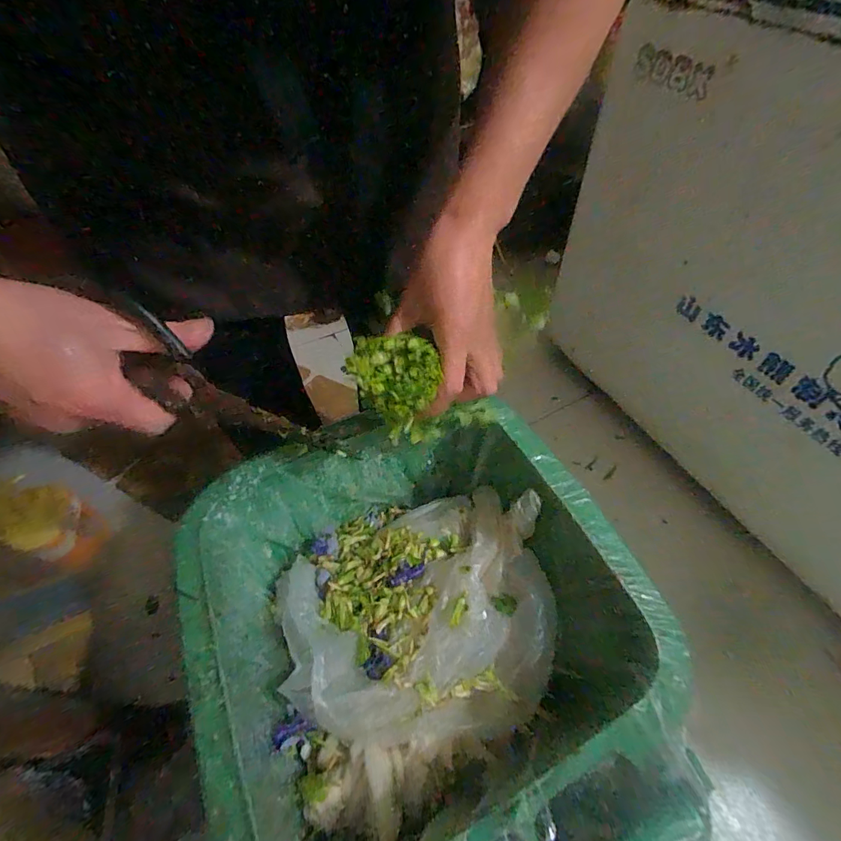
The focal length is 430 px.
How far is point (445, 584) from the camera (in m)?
0.472
